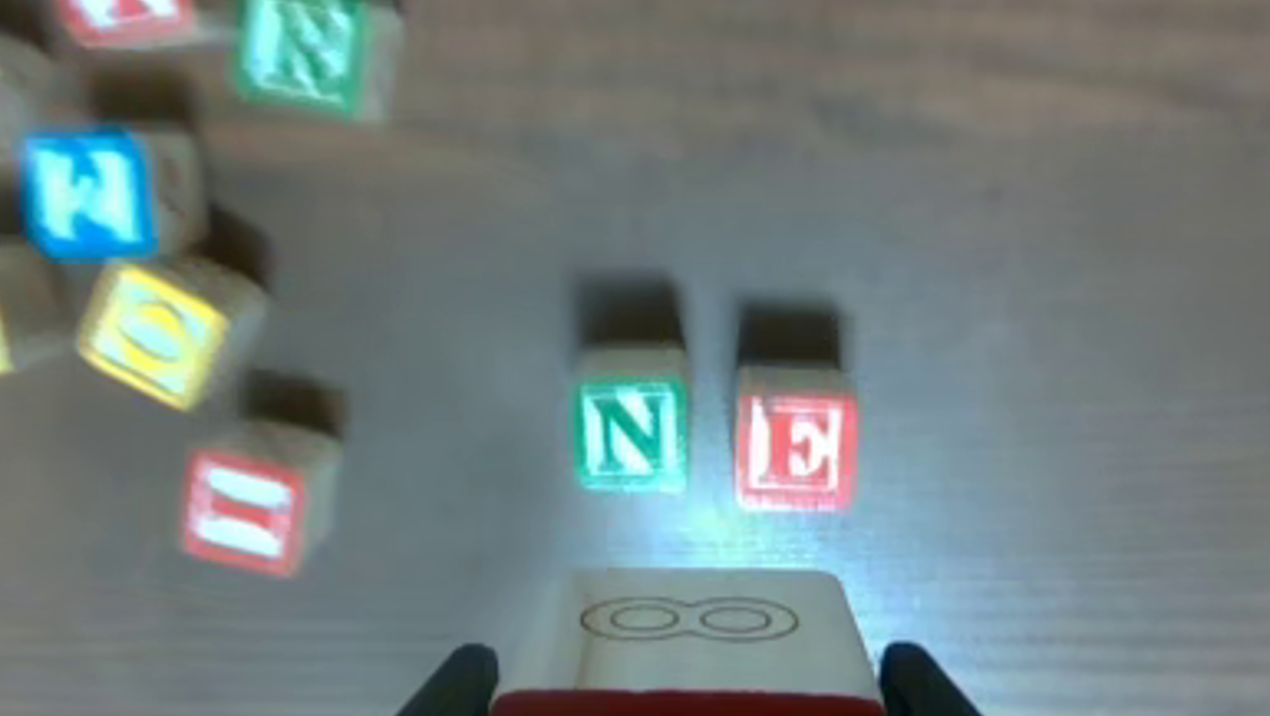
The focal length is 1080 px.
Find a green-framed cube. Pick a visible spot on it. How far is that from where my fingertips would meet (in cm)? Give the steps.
Where the fingertips would meet: pixel (656, 710), depth ~ 9.5 cm
Green-framed cube: pixel (318, 44), depth ~ 25.7 cm
Forward = object depth - fingertip depth = 25.7 - 9.5 = 16.2 cm
Right of the fingertips ~ -8.3 cm
Down from the fingertips ~ -10.2 cm
Distance = sqrt(forward**2 + right**2 + down**2) = sqrt(16.2**2 + (-8.3)**2 + (-10.2)**2) = 20.9 cm
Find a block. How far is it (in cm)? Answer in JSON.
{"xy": [684, 711], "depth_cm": 7.8}
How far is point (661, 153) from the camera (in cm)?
29.0
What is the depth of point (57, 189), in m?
0.266
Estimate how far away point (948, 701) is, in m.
0.081
